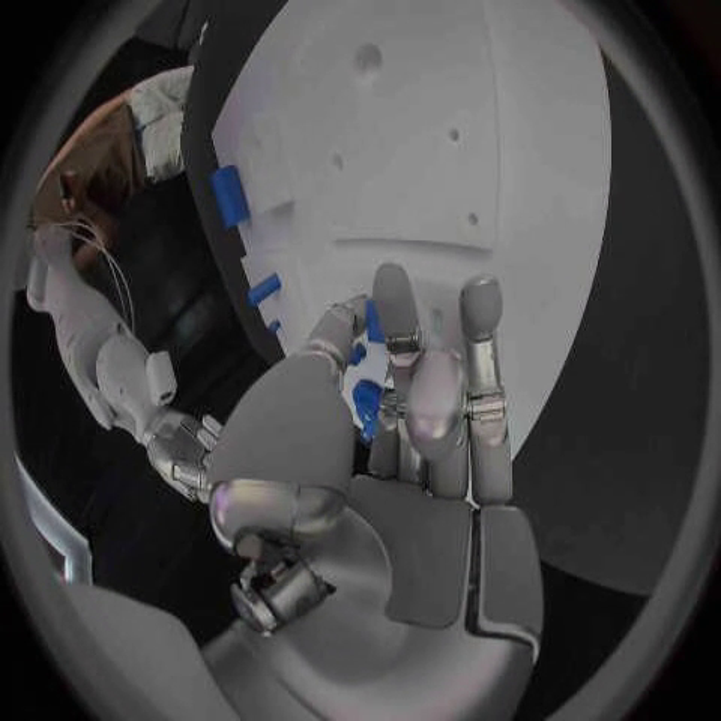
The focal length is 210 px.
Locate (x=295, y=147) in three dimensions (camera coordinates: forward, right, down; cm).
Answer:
(11.2, -5.0, -12.3)

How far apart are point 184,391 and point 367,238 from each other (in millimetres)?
1674

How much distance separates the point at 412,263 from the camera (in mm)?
112

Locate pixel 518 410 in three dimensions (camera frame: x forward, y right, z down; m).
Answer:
(0.111, 0.101, 0.026)

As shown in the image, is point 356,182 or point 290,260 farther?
point 290,260

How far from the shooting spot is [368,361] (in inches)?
7.85

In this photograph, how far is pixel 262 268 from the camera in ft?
0.778

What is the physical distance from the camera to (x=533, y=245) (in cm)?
6.7

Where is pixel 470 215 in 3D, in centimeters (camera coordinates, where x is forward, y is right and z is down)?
(7.7, 4.8, -5.2)

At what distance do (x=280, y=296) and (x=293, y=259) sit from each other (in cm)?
6.4

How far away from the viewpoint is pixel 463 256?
91 mm

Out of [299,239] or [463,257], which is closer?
[463,257]

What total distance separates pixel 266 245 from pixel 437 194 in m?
0.200

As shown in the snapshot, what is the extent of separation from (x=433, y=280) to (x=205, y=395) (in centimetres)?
166.8

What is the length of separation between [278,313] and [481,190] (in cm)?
25.9

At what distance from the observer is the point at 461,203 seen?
76mm

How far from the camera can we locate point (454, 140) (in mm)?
63

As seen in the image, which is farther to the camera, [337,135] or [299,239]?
[299,239]

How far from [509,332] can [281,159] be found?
18.5cm

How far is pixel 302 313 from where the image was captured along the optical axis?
0.733 ft

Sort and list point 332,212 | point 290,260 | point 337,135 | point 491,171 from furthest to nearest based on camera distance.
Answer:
point 290,260 > point 332,212 > point 337,135 > point 491,171

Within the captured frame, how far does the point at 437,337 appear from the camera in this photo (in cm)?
12.5

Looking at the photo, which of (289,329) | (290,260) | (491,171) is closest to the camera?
(491,171)
